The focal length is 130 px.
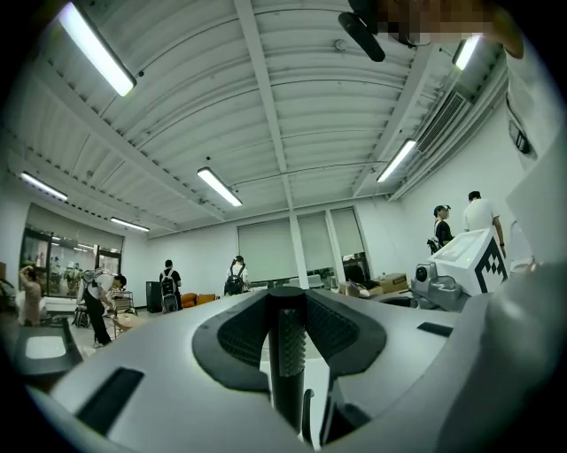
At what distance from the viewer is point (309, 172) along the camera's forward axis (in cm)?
242.2

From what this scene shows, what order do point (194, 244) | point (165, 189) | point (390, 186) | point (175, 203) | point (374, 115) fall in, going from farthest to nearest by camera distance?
point (194, 244) → point (390, 186) → point (175, 203) → point (165, 189) → point (374, 115)

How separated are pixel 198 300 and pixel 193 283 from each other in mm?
675

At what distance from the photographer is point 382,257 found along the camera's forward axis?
293.8 cm

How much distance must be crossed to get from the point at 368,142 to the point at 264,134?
64.75 inches

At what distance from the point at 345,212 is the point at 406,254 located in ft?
6.79

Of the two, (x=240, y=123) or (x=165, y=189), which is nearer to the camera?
(x=240, y=123)

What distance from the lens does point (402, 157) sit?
163.9 centimetres

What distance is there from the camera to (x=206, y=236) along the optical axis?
3671 mm

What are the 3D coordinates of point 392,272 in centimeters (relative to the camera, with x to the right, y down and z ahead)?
(274.8, 121.2, 278.0)

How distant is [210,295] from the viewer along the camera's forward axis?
2.92 metres

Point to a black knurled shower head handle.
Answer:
(286, 354)

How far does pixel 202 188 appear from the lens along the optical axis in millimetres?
2322

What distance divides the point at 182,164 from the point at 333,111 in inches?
86.73

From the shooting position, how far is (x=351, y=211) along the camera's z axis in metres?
3.51

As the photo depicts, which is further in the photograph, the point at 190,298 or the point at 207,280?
the point at 207,280

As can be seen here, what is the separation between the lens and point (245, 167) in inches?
80.27

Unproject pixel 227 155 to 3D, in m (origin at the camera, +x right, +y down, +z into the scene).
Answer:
(-0.836, -1.018, 1.710)
